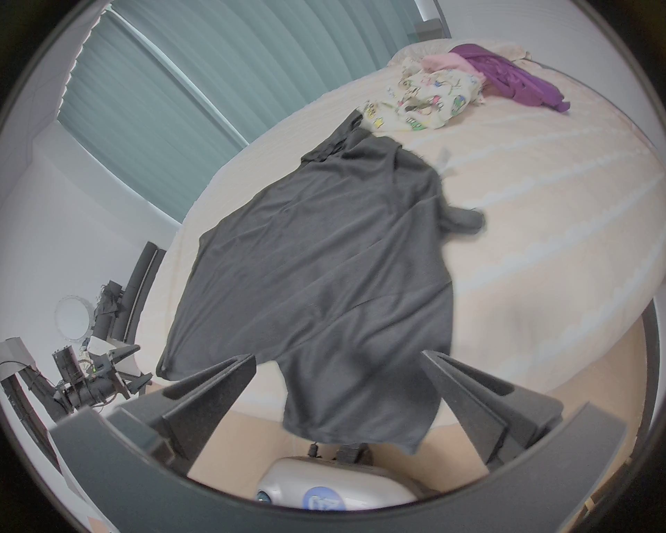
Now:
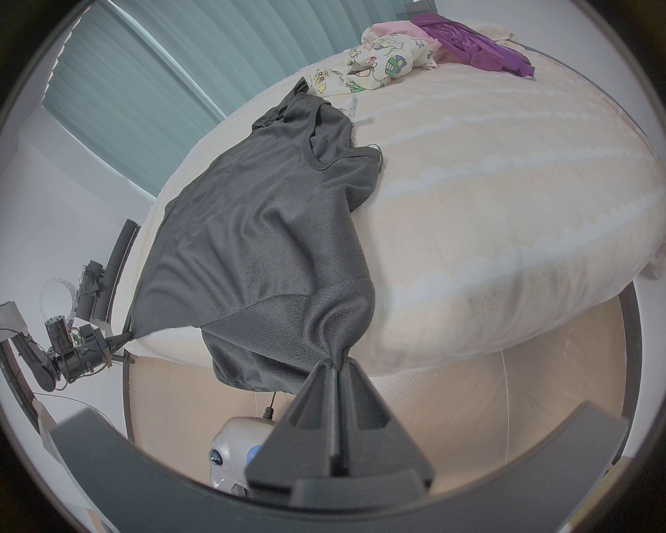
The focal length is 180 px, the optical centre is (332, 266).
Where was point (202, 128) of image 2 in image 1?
[223, 154]
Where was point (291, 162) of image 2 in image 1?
[380, 213]
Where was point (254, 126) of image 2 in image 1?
[304, 159]
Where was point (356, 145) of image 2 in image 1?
[452, 203]
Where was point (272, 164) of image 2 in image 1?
[351, 211]
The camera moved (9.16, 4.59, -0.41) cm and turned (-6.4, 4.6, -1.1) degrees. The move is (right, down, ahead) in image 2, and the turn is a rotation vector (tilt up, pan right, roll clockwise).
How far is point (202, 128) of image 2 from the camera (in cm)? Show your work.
Match in image 1: (223, 154)
Lens distortion: too large to triangulate
Estimated depth ~ 118.0 cm
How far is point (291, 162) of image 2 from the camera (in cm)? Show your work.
Match in image 1: (380, 213)
Lens distortion: too large to triangulate
Estimated depth ~ 20.1 cm
